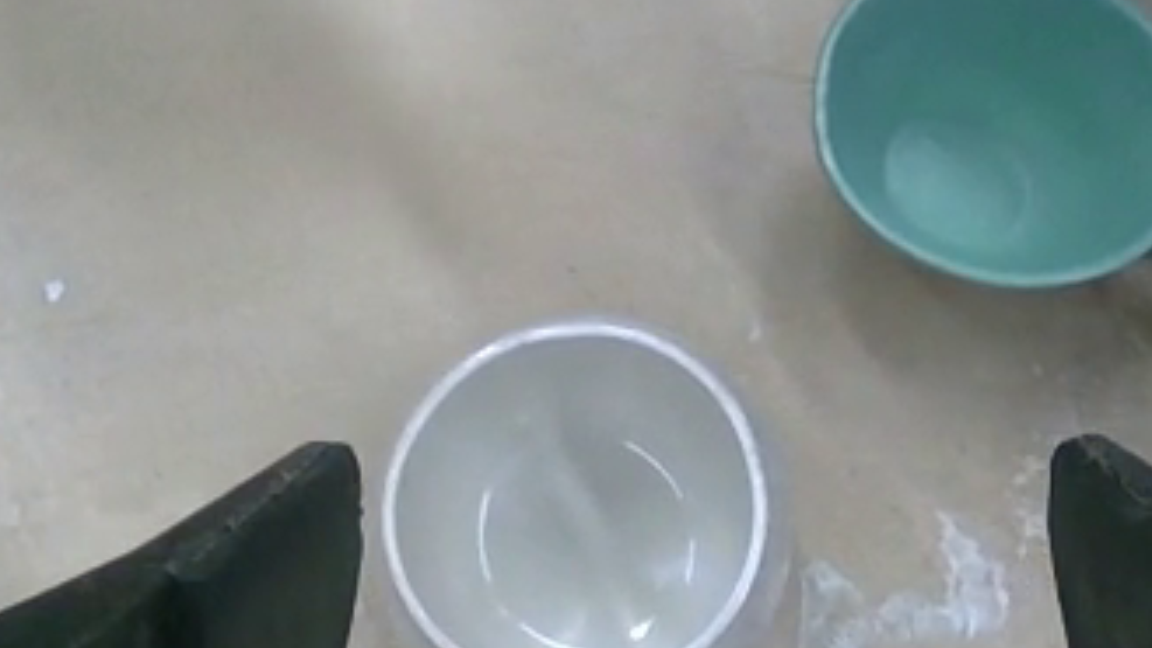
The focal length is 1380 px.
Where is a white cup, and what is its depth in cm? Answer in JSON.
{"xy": [586, 502], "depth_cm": 35.4}
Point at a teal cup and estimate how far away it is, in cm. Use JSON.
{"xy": [1006, 110], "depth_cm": 37.9}
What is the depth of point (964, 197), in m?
0.386
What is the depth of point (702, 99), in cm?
39.3
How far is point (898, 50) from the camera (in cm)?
35.8
